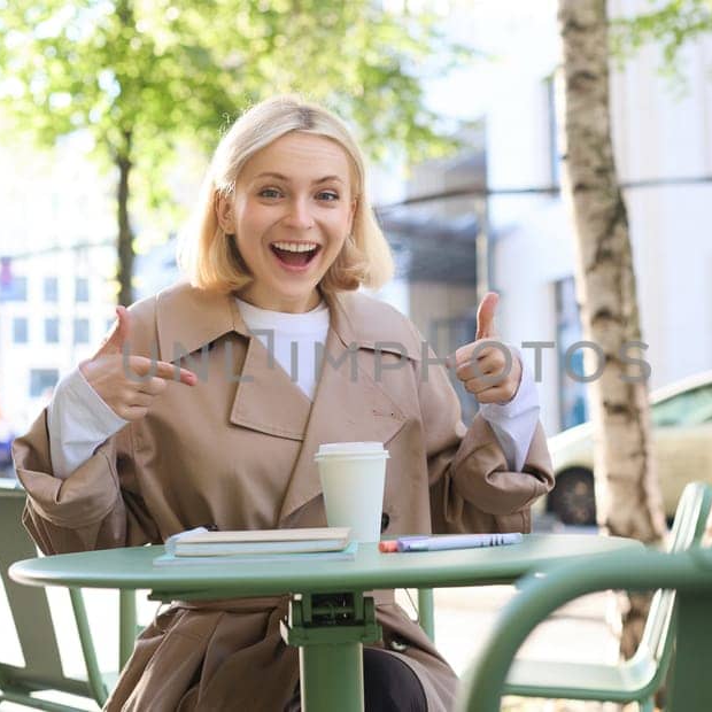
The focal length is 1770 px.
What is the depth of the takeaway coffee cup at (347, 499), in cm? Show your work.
Edges: (355, 442), (356, 543)
Actual span: about 14.0 cm
Span in the image = sqrt((356 - 355)^2 + (543 - 442)^2) = 101 px
Depth = focal length * actual span / span in the image = 1770 * 14.0 / 101 = 245.3 cm
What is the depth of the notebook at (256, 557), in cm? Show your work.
Edges: (155, 560), (356, 553)
Actual span: about 24.4 cm
Span in the image = sqrt((356 - 155)^2 + (560 - 553)^2) = 201 px
Depth = focal length * actual span / span in the image = 1770 * 24.4 / 201 = 214.9 cm
